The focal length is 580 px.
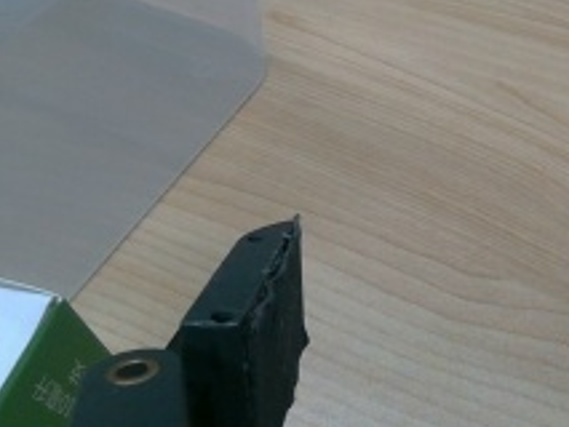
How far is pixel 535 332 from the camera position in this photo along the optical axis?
177mm

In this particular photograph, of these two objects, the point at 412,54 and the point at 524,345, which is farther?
the point at 412,54

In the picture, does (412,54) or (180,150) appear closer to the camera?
(180,150)

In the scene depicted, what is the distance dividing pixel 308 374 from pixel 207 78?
11.8cm

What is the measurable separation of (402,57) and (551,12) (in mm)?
85

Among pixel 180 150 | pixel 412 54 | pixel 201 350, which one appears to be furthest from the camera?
pixel 412 54

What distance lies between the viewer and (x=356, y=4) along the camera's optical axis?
0.29 metres

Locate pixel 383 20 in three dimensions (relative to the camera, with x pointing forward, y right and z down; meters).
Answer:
(0.282, 0.049, -0.095)

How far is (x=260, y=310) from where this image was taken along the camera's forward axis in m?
0.08

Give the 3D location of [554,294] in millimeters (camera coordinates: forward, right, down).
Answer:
(184, 91, 28)

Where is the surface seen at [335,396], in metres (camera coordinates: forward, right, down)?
(0.175, 0.016, 0.056)

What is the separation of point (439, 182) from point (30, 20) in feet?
0.46

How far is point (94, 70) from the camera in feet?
0.59

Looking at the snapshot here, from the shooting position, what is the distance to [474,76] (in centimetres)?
25.3

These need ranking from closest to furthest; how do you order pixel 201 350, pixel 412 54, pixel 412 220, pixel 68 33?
pixel 201 350, pixel 68 33, pixel 412 220, pixel 412 54

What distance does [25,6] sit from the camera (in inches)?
5.87

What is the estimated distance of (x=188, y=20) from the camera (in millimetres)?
208

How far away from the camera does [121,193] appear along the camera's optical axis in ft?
0.69

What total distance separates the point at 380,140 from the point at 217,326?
0.579 ft

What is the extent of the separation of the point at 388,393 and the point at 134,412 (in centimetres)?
12.4

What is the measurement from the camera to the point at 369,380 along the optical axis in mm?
177

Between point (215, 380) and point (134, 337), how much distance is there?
13.2 centimetres

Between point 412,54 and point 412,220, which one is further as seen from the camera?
point 412,54
